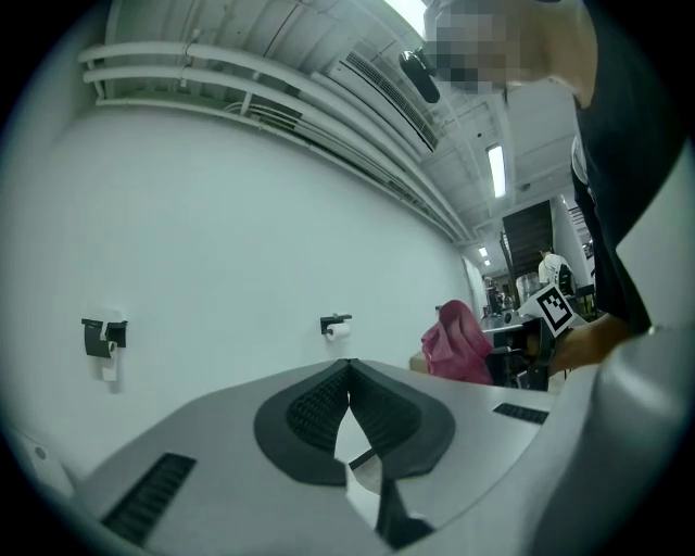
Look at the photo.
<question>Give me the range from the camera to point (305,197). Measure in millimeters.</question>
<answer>1118 mm</answer>
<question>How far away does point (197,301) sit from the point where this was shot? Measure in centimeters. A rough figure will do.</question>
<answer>57 cm</answer>
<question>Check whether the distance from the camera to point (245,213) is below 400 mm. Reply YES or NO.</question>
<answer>NO</answer>
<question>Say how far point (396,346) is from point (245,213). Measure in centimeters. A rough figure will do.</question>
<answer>146 cm</answer>
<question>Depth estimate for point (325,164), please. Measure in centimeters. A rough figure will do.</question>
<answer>137 cm</answer>
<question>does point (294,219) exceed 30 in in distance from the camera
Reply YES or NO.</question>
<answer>YES</answer>
